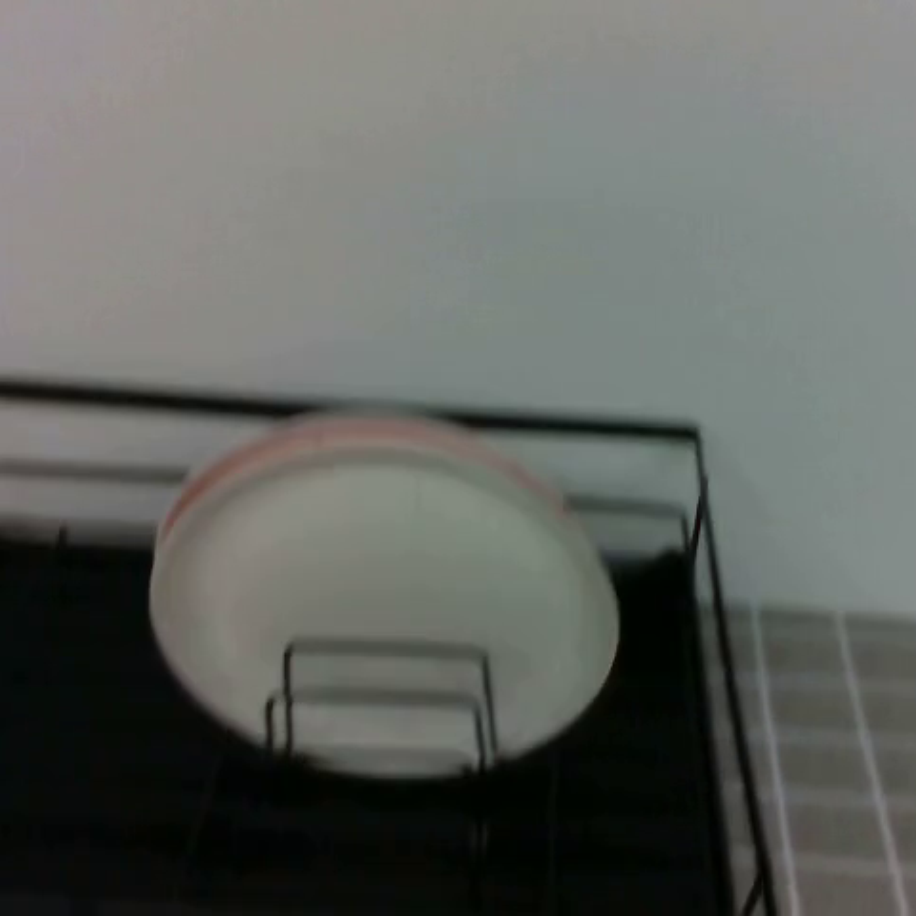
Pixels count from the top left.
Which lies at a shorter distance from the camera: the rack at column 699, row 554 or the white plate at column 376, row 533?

The white plate.

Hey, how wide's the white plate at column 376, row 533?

18.1 cm.

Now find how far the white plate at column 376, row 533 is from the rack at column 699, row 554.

22.0 cm.

